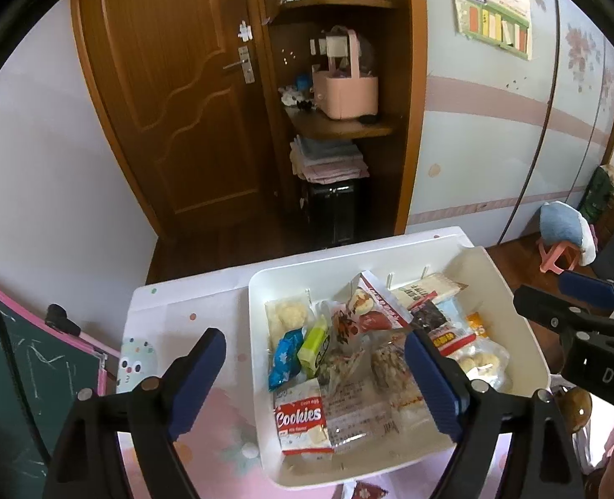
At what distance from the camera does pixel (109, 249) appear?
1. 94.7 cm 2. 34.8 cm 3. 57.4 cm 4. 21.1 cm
1
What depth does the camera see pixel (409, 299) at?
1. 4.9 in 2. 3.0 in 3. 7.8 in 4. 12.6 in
4
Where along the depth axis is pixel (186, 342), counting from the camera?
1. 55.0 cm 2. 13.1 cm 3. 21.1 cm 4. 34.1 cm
4
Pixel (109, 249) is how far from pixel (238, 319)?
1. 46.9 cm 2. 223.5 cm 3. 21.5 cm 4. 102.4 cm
4
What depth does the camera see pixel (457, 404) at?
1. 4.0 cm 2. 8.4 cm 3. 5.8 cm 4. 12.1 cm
3
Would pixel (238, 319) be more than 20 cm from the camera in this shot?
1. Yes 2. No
1
